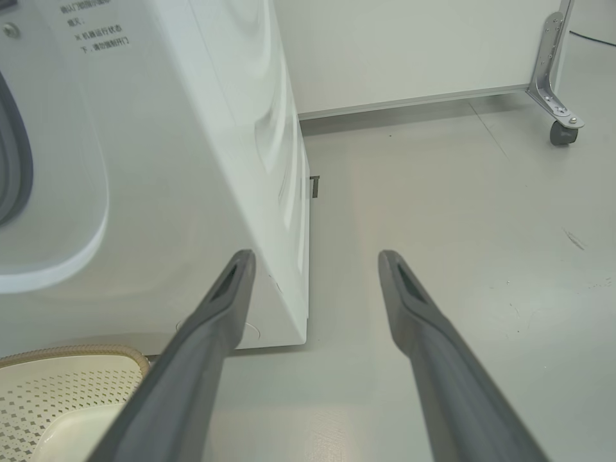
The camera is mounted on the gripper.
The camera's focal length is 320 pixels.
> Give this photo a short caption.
Gripper beside a white washing machine
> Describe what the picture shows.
Two grey gripper fingers reach over a pale floor, with a white front-loading machine and part of a cream perforated basket on the left, and a white panel with a wheeled metal stand at the back.
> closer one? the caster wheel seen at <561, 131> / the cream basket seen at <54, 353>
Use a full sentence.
From the camera's viewpoint, the closer of the caster wheel seen at <561, 131> and the cream basket seen at <54, 353> is the cream basket.
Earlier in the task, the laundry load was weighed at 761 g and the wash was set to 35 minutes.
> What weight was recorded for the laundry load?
The laundry load was recorded at 761 g.
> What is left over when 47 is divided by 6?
The remainder is 5, since 6 times 7 is 42.
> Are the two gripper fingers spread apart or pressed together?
Spread apart
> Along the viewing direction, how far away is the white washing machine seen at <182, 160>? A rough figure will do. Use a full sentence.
The white washing machine seen at <182, 160> appears at a camera distance of 22 cm.
